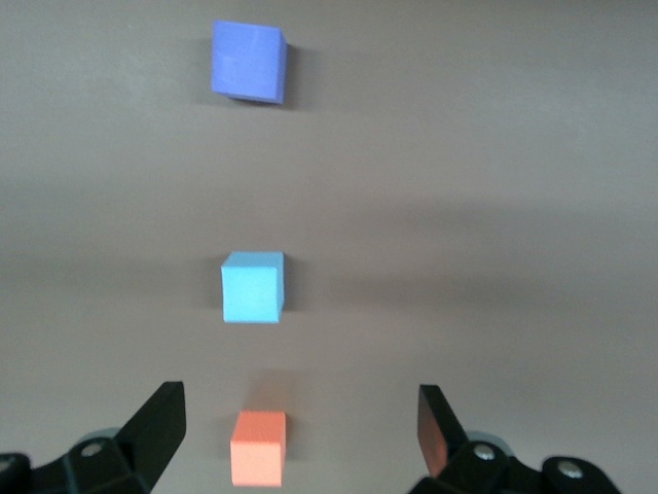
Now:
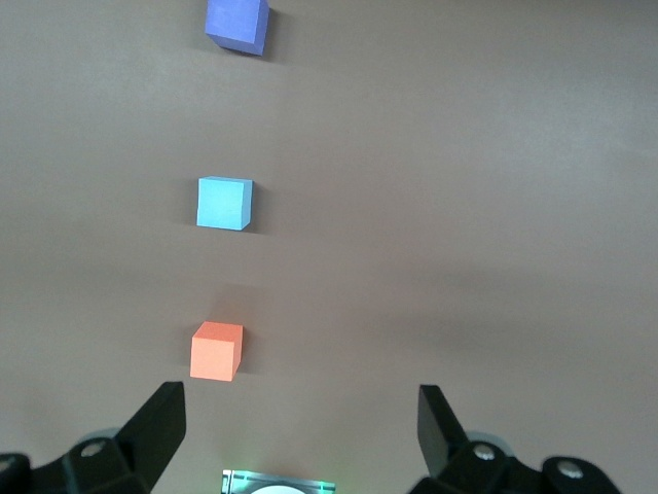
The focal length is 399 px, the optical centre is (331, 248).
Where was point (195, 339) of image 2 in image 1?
[234, 443]
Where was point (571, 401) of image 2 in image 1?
out of view
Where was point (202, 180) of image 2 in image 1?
[225, 269]
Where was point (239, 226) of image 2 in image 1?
[274, 317]
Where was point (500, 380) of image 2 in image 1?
[584, 444]
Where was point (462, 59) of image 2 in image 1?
[530, 83]
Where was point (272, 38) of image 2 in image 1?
[293, 81]
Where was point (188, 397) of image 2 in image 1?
[230, 492]
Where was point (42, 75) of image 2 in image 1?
[18, 153]
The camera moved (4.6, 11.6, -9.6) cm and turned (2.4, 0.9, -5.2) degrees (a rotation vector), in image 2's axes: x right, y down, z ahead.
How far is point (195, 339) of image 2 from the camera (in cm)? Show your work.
Same point in image 1: (234, 443)
Lens distortion: small
Corrected for the turn = (234, 443) rotated by (-2.4, -0.9, 5.2) degrees = (207, 455)
Parallax in y = 455 - 339 = 116 px
Pixels from centre = 455 - 248 = 207 px
Depth = (focal length * move down - pixels from centre * move ahead) / parallax = (399 * 11.6 - 207 * (-9.6)) / 116 = (4628.4 - (-1987.2)) / 116 = 6615.6 / 116 = 57.0 cm
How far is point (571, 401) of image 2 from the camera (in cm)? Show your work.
Same point in image 1: out of view, so can't triangulate
Depth by eye ≈ 65.4 cm
